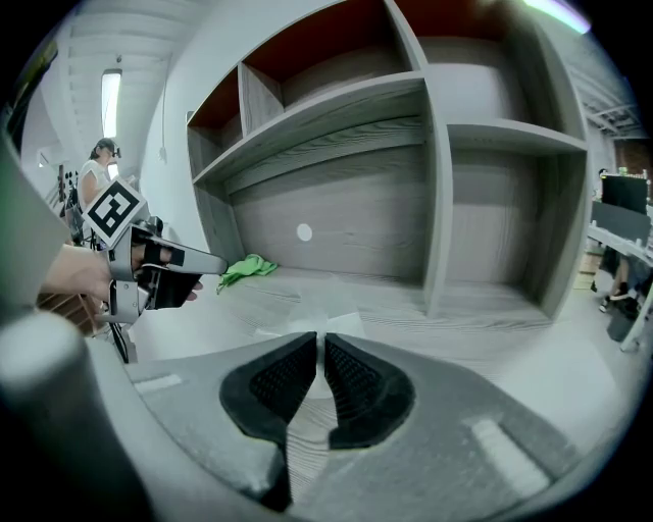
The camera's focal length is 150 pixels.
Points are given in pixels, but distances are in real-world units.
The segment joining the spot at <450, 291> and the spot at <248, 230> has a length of 61.3 cm.
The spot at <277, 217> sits 43.9 cm from the camera.
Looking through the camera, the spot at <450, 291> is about 25.5 cm away.
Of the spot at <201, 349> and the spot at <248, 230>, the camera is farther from the spot at <248, 230>.
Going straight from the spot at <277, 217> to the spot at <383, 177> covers 30.8 cm.
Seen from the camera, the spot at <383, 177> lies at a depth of 27.7 cm.
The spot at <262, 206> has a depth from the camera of 44.8 cm.
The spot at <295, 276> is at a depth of 42.5 cm.
